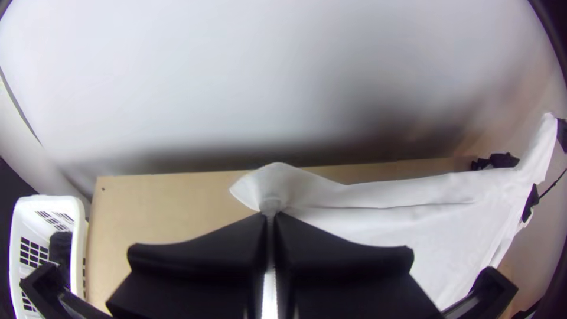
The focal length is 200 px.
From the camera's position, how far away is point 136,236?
249 mm

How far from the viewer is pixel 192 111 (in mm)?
357

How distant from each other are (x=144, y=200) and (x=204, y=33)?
0.899ft

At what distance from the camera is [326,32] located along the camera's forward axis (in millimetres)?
259

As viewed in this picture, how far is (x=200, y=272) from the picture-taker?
0.121 ft

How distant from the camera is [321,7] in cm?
22.4

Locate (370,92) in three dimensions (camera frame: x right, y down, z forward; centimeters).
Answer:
(21.1, -14.8, 36.8)

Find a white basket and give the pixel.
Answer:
[76,203]

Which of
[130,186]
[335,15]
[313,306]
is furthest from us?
[130,186]

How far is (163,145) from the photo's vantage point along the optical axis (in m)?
0.415

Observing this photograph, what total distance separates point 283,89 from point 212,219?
249mm

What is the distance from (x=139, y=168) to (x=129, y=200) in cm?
22.3

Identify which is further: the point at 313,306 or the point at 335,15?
the point at 335,15

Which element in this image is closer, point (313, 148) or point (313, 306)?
point (313, 306)

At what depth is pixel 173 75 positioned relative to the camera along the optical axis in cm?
28.8

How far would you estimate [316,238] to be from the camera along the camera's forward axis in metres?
0.062

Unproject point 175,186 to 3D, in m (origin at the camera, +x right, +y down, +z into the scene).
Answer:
(-0.152, 0.038, 0.306)

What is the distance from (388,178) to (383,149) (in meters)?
0.225
